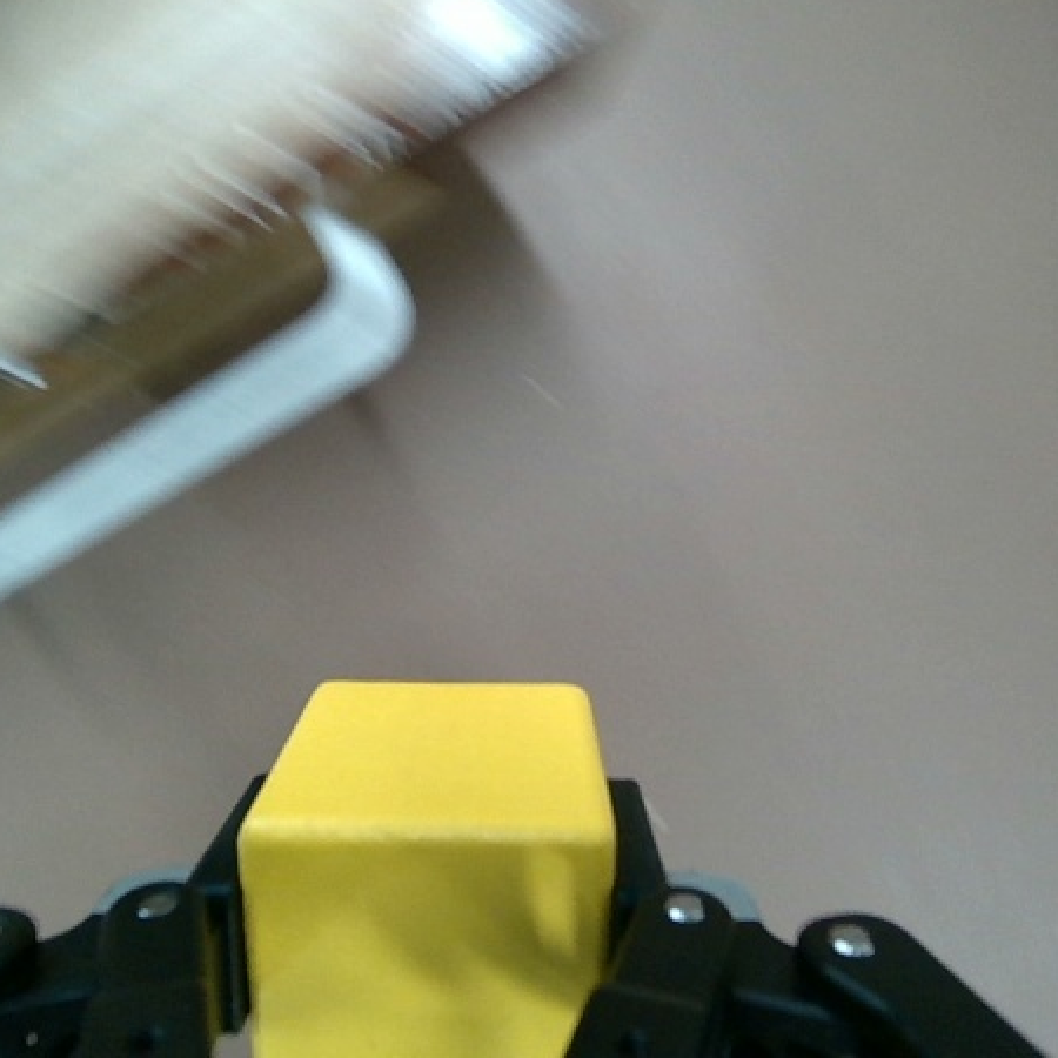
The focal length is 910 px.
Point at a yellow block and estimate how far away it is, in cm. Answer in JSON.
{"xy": [429, 833], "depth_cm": 11.9}
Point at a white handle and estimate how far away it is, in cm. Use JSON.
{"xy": [351, 335], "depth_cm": 21.6}
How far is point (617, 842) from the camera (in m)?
0.132
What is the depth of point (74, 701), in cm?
39.1
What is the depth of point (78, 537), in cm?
22.1
